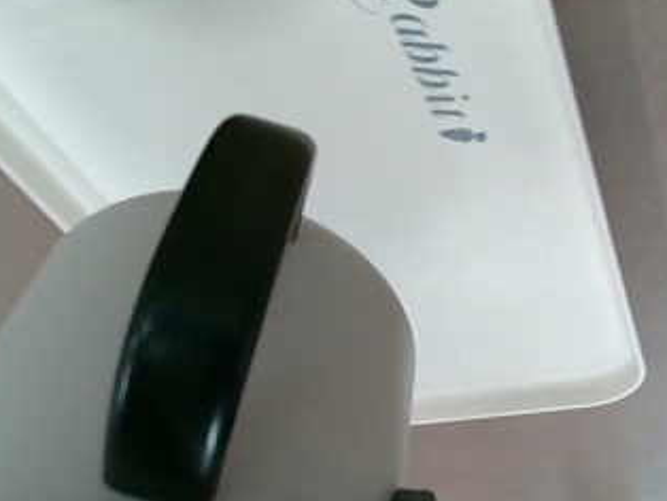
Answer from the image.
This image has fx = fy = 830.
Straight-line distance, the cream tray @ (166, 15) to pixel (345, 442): 19 centimeters.
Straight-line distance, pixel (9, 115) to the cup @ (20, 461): 23 centimeters.
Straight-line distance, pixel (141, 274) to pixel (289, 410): 4 centimeters.
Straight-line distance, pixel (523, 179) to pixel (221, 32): 12 centimeters.
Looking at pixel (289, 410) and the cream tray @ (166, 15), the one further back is the cream tray @ (166, 15).
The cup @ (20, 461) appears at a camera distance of 12 centimeters.
